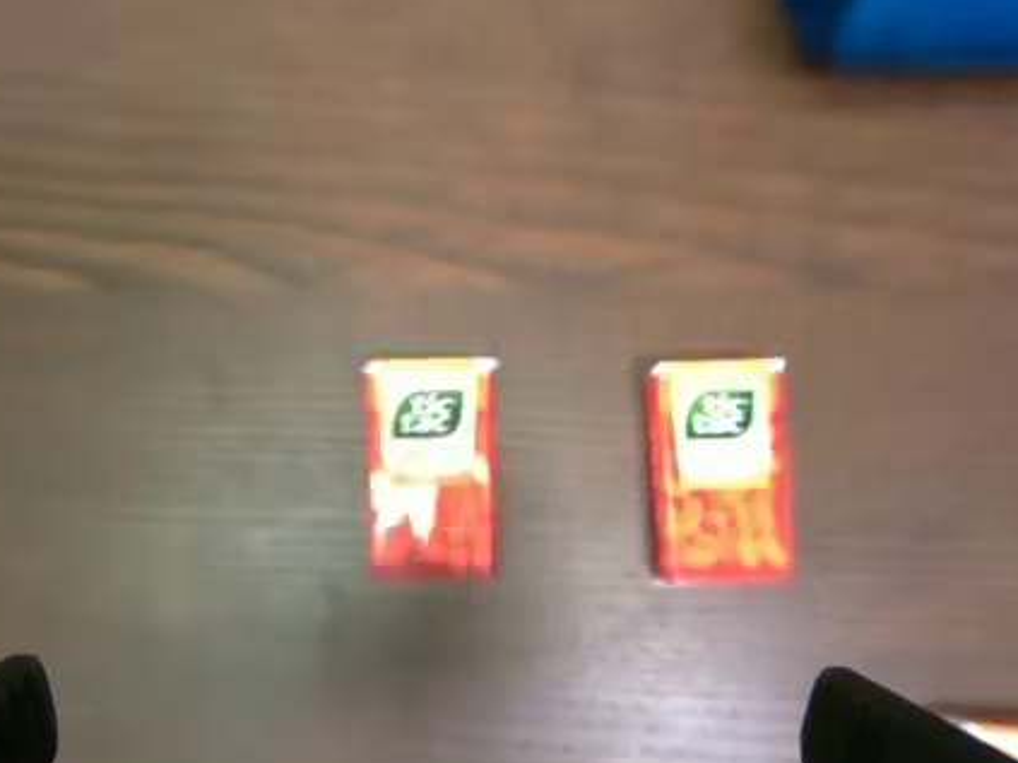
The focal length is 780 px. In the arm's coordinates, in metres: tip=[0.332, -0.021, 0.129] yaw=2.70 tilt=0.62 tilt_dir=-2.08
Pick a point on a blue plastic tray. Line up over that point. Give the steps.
Blue plastic tray: pixel (995, 25)
Spot straight below the gripper: (418, 616)
Error right in the image ~ 0.162 m
Error up in the image ~ 0.172 m
Image right, in the arm's axes = (cos(yaw), sin(yaw)) = (cos(2.70), sin(2.70)) = (-0.904, 0.427)
Image up, in the arm's axes = (-sin(yaw), cos(yaw)) = (-0.427, -0.904)
Move = error right * image right + error up * image up = 0.162 * (-0.904, 0.427) + 0.172 * (-0.427, -0.904) = (-0.220, -0.086) m
Target = tip + move = (0.332, -0.021) + (-0.220, -0.086) = (0.112, -0.107) m
Distance to move = sqrt((-0.220)**2 + (-0.086)**2) = 0.236 m
Already lined up (within 0.02 m)? 0.236 >= 0.02, so no
